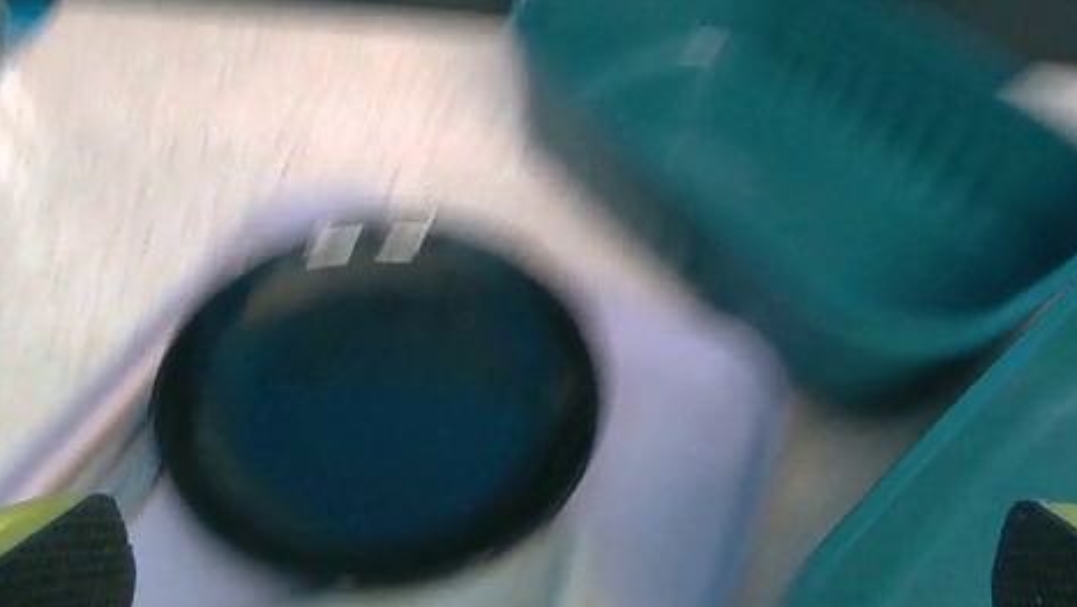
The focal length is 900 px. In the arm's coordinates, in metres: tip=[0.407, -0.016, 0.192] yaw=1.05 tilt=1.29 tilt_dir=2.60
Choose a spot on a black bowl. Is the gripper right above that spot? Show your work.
Black bowl: at (377, 405)
Where the gripper would land: below the image
Offset right in the image ≈ -0.053 m
Offset up in the image ≈ 0.136 m
Image right, in the arm's axes = (cos(yaw), sin(yaw)) = (cos(1.05), sin(1.05)) = (0.498, 0.867)
Image up, in the arm's axes = (-sin(yaw), cos(yaw)) = (-0.867, 0.498)
Move = offset right × image right + offset up × image up = -0.053 × (0.498, 0.867) + 0.136 × (-0.867, 0.498) = (-0.144, 0.022) m
Target = tip + move = (0.407, -0.016) + (-0.144, 0.022) = (0.263, 0.006) m
Distance to move = √((-0.144)² + 0.022²) = 0.146 m
Lined up (within 0.02 m)? 0.146 ≥ 0.02, so no
